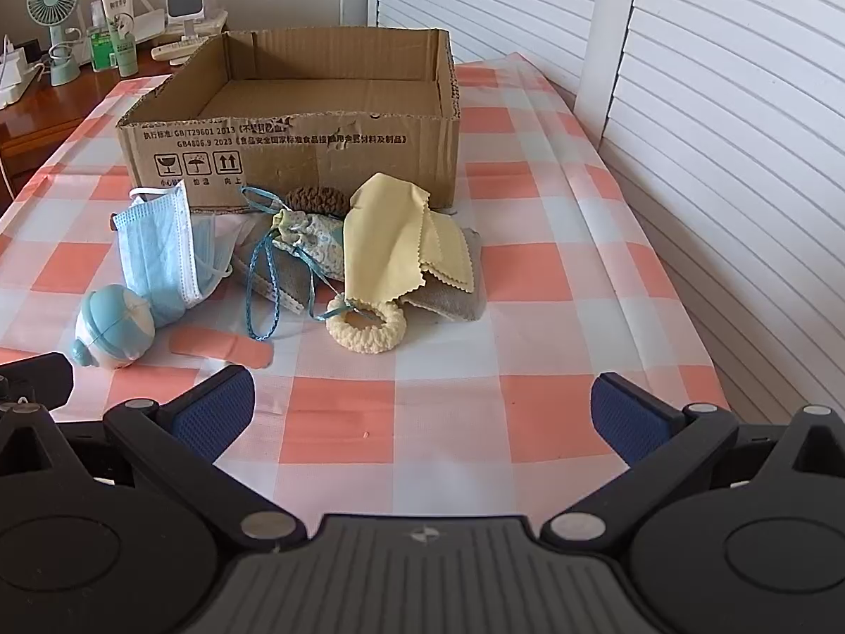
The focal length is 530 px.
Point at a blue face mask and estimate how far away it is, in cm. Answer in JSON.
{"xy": [163, 248], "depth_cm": 30.1}
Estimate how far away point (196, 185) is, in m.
0.367
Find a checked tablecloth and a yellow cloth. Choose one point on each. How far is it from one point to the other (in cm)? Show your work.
Checked tablecloth: pixel (547, 403), depth ≈ 26.5 cm
Yellow cloth: pixel (393, 233), depth ≈ 32.7 cm
Gap across the image ≈ 12.4 cm
Depth gap = 32.7 − 26.5 = 6.2 cm
Straight-line distance = √(gap across the image² + depth gap²) = √(12.4² + 6.2²) = 13.9 cm
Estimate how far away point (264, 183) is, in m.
0.368
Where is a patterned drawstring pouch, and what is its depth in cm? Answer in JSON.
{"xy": [313, 237], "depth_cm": 31.4}
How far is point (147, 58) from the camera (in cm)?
80.2
